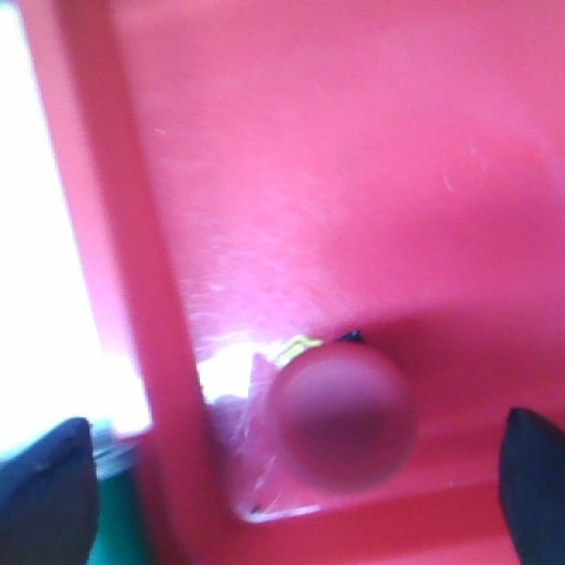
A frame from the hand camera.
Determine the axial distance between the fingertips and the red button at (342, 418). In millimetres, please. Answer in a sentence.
The red button at (342, 418) lies ahead of the gripper tips, along the gripper axis, by 36mm.
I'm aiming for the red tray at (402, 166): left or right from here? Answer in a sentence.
The red tray at (402, 166) is positioned to the gripper's right.
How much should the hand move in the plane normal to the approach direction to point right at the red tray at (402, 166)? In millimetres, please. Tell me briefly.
Move 35mm to the right and 33mm up.
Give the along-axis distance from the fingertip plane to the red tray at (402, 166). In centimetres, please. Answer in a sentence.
Depth-wise, along the approach, the red tray at (402, 166) lies in front of the fingers by 13.1cm.
